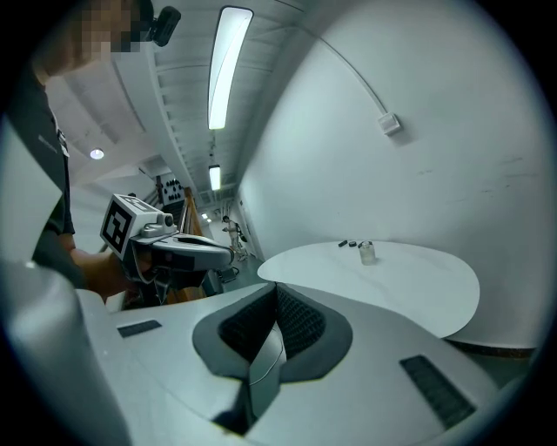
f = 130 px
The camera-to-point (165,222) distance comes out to 7 inches.
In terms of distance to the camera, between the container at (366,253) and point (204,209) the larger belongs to point (204,209).
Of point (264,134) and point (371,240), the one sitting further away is point (264,134).
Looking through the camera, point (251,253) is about 176 inches away.
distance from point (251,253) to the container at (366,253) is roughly 169 inches
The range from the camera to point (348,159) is 28 inches.
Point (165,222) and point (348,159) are 36 inches apart.
